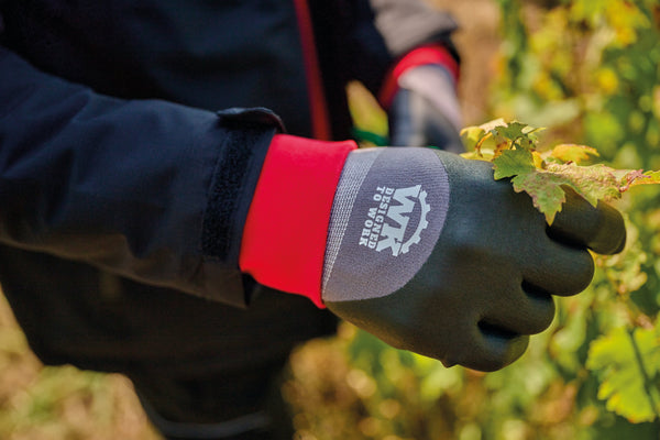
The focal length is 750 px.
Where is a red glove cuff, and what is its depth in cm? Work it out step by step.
Location: (292, 213)
Endpoints: (276, 288), (307, 139)
Apparent size = √((307 - 276)² + (288 - 139)²) = 152 px
Actual size ≈ 8.9 cm
Distance = focal length × actual size / apparent size = 750 × 8.9 / 152 = 43.9 cm
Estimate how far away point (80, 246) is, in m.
0.45
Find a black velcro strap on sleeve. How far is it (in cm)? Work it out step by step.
Location: (235, 179)
Endpoints: (215, 259), (254, 109)
Apparent size = √((254 - 215)² + (259 - 109)²) = 155 px
Actual size ≈ 8.9 cm
Distance = focal length × actual size / apparent size = 750 × 8.9 / 155 = 43.1 cm
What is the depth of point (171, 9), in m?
0.50
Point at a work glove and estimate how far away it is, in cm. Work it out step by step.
Location: (442, 253)
Endpoints: (261, 237), (617, 250)
Apparent size = √((617 - 261)² + (250 - 237)²) = 356 px
Actual size ≈ 19.5 cm
Distance = focal length × actual size / apparent size = 750 × 19.5 / 356 = 41.1 cm
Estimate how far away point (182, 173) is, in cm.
43.4
